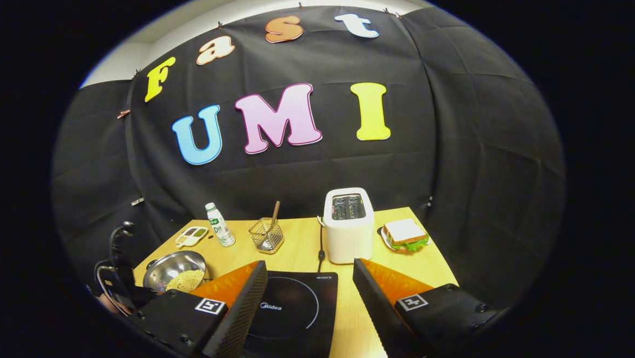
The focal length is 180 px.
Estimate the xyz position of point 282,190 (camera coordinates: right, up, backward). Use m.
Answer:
(-0.171, -0.064, -0.840)

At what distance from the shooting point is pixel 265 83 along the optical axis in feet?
2.200

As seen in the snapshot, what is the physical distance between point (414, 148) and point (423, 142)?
70 millimetres

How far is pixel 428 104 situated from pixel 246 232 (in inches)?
44.26

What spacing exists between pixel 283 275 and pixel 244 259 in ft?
0.718

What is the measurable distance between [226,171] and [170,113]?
0.552 metres

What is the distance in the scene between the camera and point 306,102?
2.318ft

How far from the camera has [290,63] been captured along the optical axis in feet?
2.109

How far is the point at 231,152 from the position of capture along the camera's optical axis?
0.770 metres

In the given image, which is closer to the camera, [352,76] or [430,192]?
[352,76]

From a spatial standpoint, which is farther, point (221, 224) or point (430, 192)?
point (430, 192)

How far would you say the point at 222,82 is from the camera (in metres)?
0.649

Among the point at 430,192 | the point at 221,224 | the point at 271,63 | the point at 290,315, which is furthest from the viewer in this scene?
the point at 430,192

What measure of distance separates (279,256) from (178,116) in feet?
3.105

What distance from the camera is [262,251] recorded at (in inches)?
20.68

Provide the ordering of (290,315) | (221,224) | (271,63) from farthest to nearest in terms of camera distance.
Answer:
(271,63), (221,224), (290,315)

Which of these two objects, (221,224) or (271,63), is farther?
(271,63)

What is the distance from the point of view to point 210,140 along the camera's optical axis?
0.741m

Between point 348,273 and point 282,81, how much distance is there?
2.840 feet

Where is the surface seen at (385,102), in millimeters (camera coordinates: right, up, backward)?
(322, 404, -702)

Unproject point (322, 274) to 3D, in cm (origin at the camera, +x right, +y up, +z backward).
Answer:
(1.5, -25.7, -36.2)

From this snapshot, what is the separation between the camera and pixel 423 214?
2.896ft

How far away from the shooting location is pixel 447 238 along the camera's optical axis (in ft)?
2.379
